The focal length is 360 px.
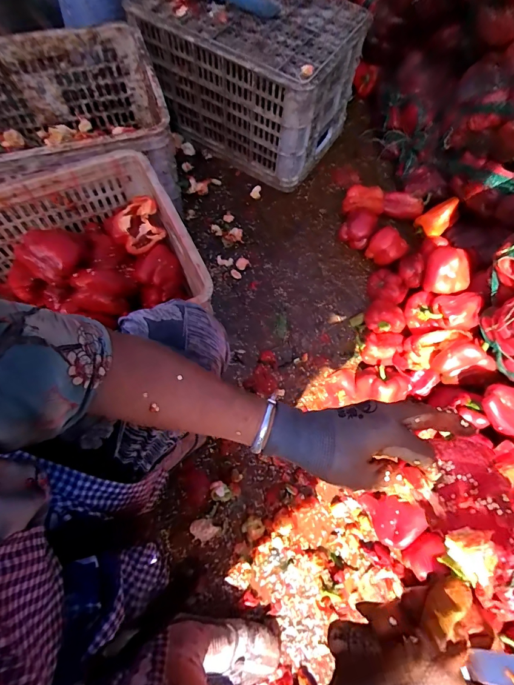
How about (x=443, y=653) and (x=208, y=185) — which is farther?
(x=208, y=185)

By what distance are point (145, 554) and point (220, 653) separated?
0.28 m

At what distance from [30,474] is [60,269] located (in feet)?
1.43

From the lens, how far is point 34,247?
0.60 m

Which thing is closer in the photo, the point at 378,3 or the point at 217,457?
the point at 217,457

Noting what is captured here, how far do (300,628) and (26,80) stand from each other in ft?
4.13

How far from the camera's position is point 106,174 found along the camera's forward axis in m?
0.67

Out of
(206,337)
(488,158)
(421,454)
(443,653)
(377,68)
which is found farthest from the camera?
(377,68)

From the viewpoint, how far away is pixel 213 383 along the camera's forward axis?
1.042 ft

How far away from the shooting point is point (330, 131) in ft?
3.38

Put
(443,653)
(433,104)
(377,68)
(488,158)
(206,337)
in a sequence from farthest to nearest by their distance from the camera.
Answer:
(377,68), (433,104), (488,158), (206,337), (443,653)

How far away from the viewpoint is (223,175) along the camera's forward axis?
1024 mm

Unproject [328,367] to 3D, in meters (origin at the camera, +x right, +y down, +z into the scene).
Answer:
(0.166, 0.057, 0.828)

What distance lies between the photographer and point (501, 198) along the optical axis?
80.0 cm

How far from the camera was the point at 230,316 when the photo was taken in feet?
2.84

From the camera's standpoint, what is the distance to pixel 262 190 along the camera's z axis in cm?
101.2

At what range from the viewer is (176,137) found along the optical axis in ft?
3.37

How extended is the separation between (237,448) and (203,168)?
30.97 inches

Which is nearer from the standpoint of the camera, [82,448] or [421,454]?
[421,454]

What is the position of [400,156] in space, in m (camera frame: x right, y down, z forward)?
(0.406, -0.526, 1.005)

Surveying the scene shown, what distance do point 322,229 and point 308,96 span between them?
31.0cm

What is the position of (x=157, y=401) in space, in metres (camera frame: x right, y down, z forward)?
(-0.086, 0.051, 0.307)

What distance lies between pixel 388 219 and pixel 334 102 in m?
0.34
